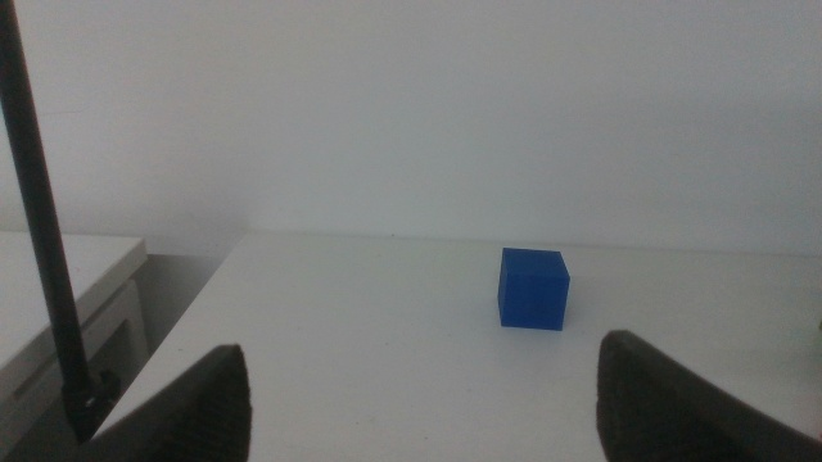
Sweeping left in the camera image, does the gripper travel toward or away from the blue cube at (534, 280)? Answer: away from
If the gripper slid straight sideways into the blue cube at (534, 280), which side of the blue cube at (534, 280), as the camera sees it, would not take the hit, left or right? Answer: right
